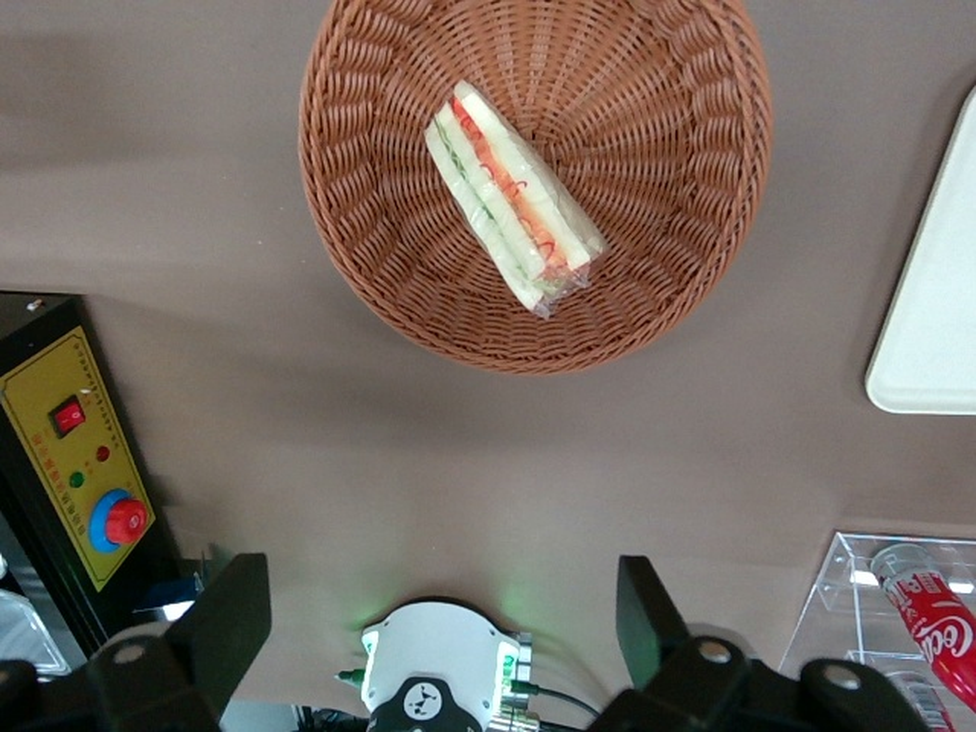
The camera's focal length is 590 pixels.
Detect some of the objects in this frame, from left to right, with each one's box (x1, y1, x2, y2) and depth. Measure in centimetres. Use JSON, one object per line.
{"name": "black and yellow machine", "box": [0, 291, 177, 666], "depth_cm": 51.7}
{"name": "brown wicker basket", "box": [299, 0, 772, 374], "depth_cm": 38.6}
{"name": "wrapped sandwich", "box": [425, 81, 605, 317], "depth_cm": 33.2}
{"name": "clear plastic bin", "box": [779, 532, 976, 732], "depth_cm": 62.7}
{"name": "white tray", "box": [866, 88, 976, 415], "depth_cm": 46.9}
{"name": "red cola bottle", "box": [871, 543, 976, 711], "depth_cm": 49.8}

